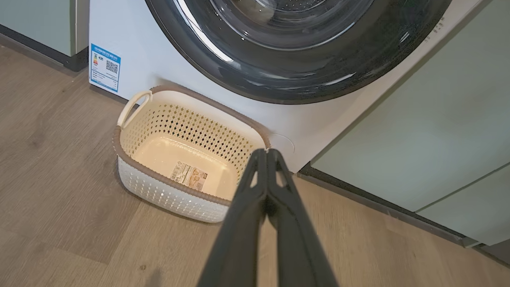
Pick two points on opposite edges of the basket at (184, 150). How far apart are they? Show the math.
Real size ≈ 25.1 cm
Edges: (157, 205), (210, 99)
Apparent size = √((210 − 157)² + (205 − 99)²) = 119 px
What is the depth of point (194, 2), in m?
0.426
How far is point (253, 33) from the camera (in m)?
0.479
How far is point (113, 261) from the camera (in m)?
0.427
